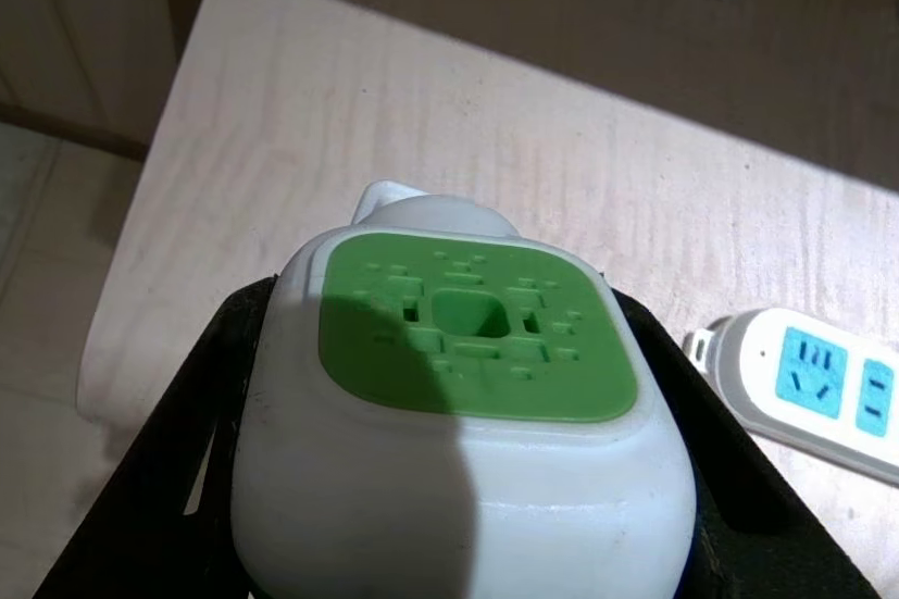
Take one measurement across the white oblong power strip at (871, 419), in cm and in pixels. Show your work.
True size ≈ 5.5 cm
Endpoints: (854, 467), (897, 352)
Apparent size = sqrt((897 - 854)^2 + (467 - 352)^2) = 123 px
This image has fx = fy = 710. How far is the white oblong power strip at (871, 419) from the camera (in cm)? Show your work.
Depth = focal length * true size / apparent size = 710 * 5.5 / 123 = 31.7 cm
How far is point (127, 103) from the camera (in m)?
0.956
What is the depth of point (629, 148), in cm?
34.7
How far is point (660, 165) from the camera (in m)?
0.349
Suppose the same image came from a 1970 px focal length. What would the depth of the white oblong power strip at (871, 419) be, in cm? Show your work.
Depth = focal length * true size / apparent size = 1970 * 5.5 / 123 = 88.1 cm
